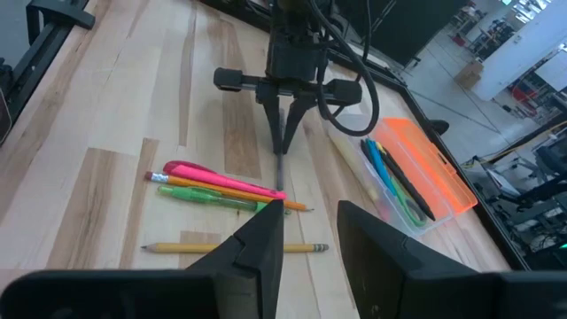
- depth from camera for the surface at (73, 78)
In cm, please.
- 29.9 centimetres
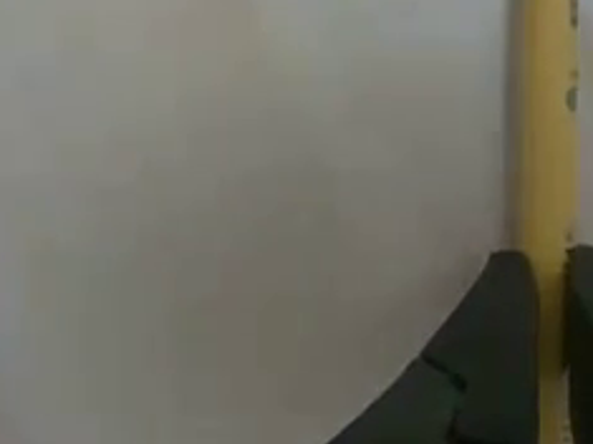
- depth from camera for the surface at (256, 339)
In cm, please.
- 11.4 centimetres
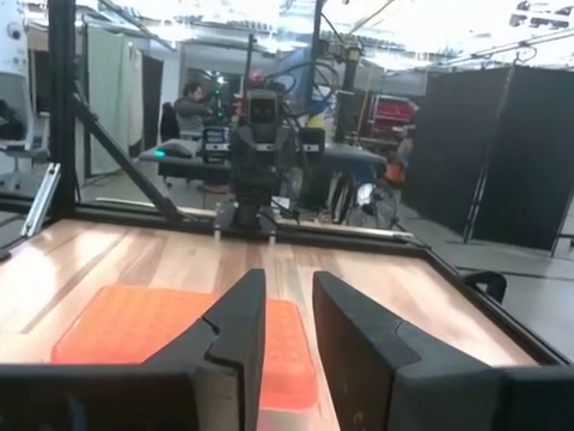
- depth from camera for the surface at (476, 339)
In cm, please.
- 52.3 centimetres
